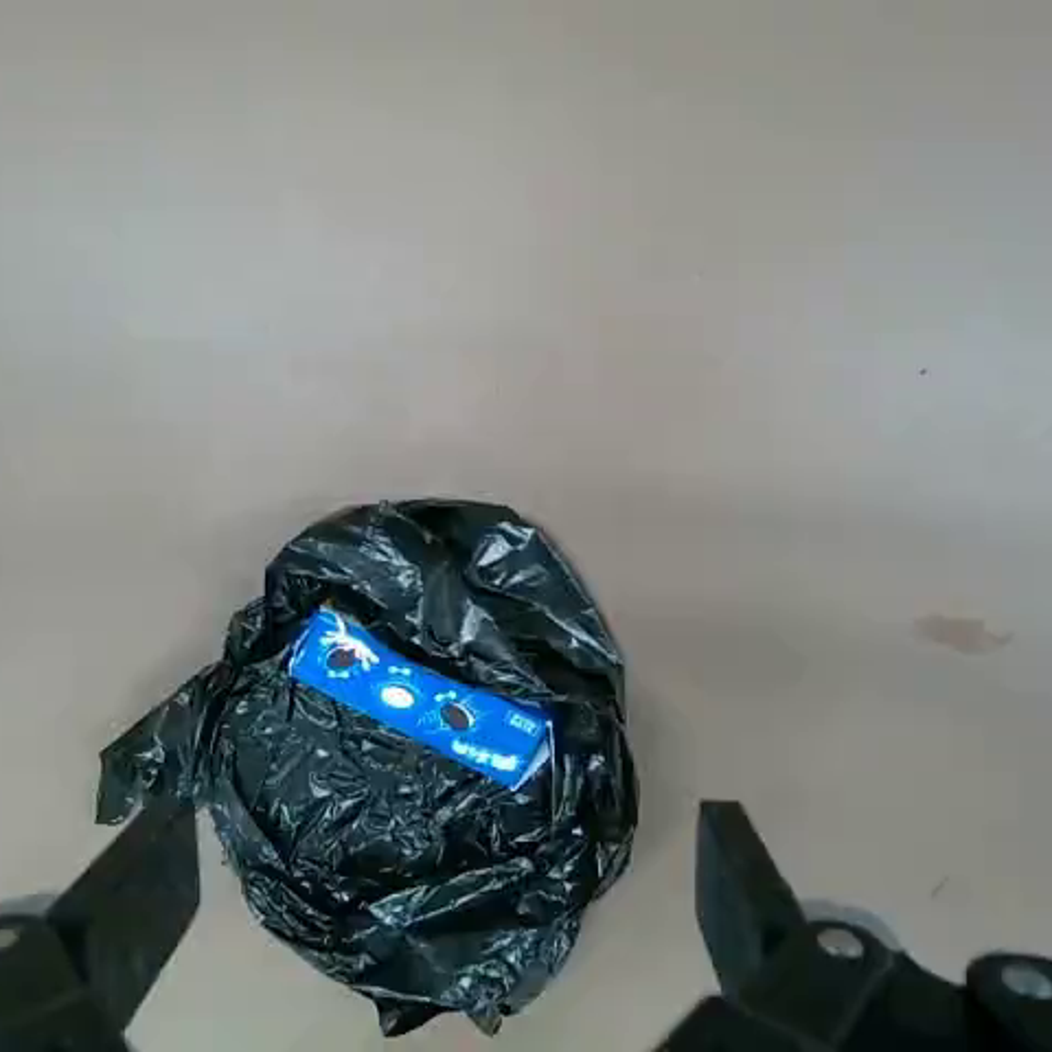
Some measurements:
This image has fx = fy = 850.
Which would take fewer copies to span the length of a table: the glossy black thin plastic bag seen at 432,886 or the blue packet seen at 500,739?
the glossy black thin plastic bag
Suppose the blue packet seen at 500,739 exactly fills one box and the glossy black thin plastic bag seen at 432,886 exactly fills another. Which box holds the blue packet seen at 500,739, the smaller box or the bigger box?
the smaller box
